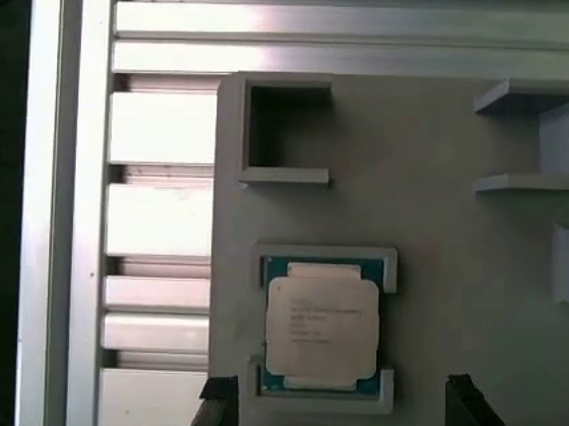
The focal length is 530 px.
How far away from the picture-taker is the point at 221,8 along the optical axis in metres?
0.23

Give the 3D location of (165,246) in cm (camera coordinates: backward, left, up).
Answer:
(-23.2, 5.1, -1.4)

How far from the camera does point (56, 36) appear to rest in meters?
0.23

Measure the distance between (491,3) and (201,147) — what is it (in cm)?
14.1

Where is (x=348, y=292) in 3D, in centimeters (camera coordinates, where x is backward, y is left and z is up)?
(-20.5, -2.5, -3.1)

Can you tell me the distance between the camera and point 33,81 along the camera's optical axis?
232 millimetres

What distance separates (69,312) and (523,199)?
0.20 m

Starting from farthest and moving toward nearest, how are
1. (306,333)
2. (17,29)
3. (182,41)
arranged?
(17,29) > (182,41) > (306,333)

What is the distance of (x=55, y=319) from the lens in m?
0.24

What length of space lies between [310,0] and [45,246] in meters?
0.16

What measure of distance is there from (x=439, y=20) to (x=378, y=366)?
5.85 inches

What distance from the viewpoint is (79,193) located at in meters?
0.23

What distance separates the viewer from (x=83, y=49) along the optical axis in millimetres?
231

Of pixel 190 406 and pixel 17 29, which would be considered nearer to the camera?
pixel 190 406

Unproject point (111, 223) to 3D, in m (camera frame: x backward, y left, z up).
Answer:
(-0.233, 0.075, -0.004)

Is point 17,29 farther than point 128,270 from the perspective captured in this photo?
Yes

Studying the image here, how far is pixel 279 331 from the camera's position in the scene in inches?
8.14

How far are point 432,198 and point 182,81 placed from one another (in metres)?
0.12

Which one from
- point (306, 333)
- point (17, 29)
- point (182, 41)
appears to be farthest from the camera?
point (17, 29)

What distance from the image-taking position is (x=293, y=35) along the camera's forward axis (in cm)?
22.7

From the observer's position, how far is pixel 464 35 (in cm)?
22.2

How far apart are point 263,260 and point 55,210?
0.10m

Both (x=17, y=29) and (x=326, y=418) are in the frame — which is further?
(x=17, y=29)
